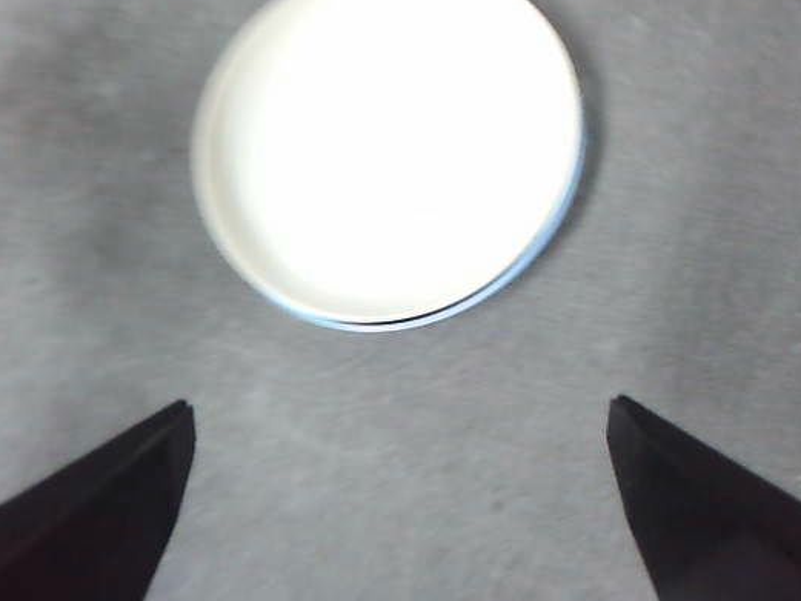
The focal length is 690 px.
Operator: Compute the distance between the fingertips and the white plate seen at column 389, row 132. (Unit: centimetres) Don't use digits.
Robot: twenty-nine centimetres
